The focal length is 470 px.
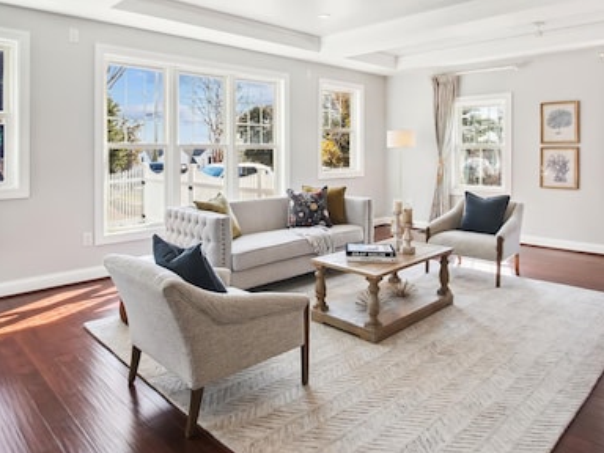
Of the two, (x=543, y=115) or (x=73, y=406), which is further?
(x=543, y=115)

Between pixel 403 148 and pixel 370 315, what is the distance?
494 centimetres

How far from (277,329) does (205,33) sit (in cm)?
368

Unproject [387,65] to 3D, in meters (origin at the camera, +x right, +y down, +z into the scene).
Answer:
(1.29, -2.46, 6.96)

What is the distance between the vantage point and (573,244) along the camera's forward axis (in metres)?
6.17

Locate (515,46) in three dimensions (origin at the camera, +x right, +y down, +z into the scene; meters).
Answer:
(2.66, -2.26, 5.75)

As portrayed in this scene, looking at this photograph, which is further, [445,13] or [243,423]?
[445,13]

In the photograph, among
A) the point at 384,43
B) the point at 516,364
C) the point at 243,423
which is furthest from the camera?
the point at 384,43

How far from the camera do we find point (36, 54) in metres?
4.10

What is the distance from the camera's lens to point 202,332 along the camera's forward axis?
85.0 inches

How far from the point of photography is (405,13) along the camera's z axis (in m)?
4.91

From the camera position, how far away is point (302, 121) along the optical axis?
655 cm

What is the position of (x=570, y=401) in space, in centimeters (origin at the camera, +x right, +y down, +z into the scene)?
(138, 89, 254)

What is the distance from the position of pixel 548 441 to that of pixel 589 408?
0.46 m

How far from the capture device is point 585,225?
6.04 m

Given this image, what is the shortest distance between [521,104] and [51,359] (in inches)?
244

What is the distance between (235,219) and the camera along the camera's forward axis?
461 centimetres

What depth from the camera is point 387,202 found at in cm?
814

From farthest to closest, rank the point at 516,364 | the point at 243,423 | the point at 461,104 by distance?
the point at 461,104
the point at 516,364
the point at 243,423

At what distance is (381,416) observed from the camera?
2.40m

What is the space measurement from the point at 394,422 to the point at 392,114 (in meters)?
6.29

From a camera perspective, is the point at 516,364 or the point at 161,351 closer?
the point at 161,351

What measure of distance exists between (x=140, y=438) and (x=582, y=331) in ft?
9.85
